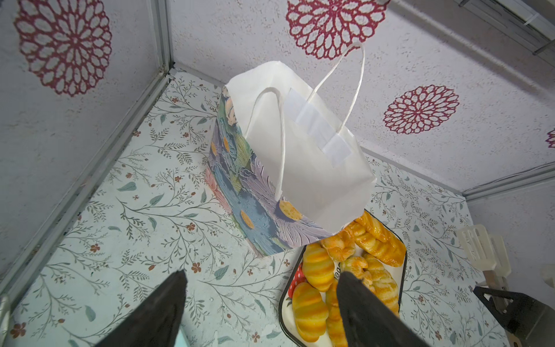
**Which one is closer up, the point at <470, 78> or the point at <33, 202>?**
point at <33, 202>

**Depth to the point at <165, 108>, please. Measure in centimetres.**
50

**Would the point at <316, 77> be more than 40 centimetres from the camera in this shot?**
Yes

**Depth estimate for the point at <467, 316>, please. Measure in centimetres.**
53

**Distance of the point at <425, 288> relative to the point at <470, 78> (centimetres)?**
51

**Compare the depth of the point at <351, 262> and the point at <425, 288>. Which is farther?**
point at <425, 288>

